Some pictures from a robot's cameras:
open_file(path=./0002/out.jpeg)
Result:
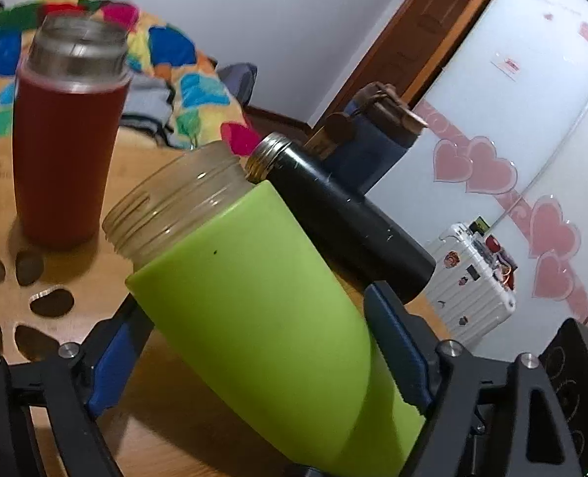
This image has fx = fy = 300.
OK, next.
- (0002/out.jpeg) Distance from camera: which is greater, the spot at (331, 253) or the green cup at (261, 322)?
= spot at (331, 253)
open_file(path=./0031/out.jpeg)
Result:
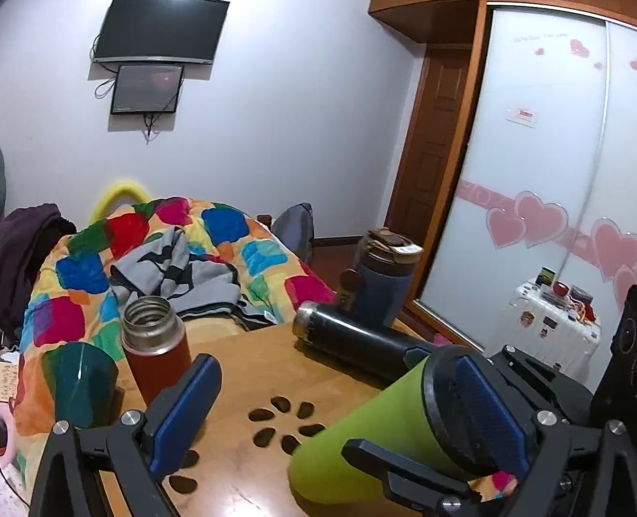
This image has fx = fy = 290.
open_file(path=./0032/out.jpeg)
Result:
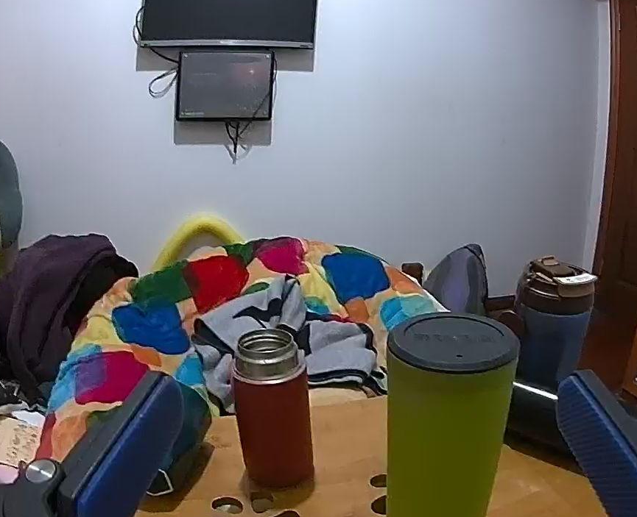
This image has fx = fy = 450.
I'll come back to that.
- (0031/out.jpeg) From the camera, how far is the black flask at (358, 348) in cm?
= 33.6
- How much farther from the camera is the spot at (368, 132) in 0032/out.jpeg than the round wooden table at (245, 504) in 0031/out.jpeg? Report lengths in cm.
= 182.2
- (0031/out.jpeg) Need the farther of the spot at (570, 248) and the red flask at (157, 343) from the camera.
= spot at (570, 248)
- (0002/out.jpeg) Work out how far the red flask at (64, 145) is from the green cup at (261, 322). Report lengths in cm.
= 11.3
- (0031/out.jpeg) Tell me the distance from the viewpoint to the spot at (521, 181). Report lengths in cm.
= 112.3
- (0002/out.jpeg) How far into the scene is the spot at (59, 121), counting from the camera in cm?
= 9.1
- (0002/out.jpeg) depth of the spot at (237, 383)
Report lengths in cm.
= 9.1
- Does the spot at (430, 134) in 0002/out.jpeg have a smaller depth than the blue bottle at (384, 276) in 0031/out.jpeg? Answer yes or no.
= No.
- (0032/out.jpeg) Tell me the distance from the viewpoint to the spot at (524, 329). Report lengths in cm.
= 41.8
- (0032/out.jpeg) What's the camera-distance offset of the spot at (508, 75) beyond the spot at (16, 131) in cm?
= 42.0
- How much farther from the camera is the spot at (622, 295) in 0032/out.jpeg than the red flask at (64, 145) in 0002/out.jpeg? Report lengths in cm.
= 207.8
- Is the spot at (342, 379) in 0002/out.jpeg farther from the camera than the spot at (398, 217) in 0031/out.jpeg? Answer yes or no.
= No.
